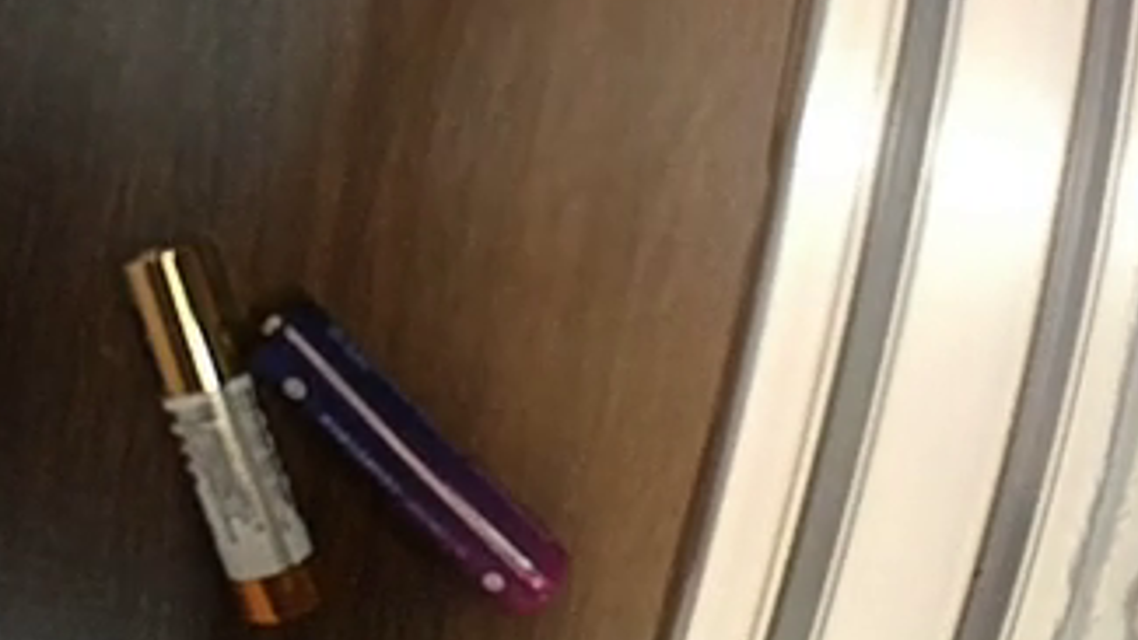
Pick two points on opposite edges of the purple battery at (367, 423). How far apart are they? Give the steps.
Physical size ≈ 4.4 cm
Opposite edges: (265, 322), (547, 599)
Apparent size = √((547 − 265)² + (599 − 322)²) = 395 px
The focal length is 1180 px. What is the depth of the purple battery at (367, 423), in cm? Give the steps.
Depth = focal length × physical size ÷ apparent size = 1180 × 4.4 ÷ 395 = 13.1 cm
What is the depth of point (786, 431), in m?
0.138
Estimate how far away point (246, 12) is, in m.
0.130
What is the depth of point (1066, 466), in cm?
14.3
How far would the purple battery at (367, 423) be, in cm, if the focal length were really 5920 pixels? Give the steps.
Depth = focal length × physical size ÷ apparent size = 5920 × 4.4 ÷ 395 = 65.9 cm
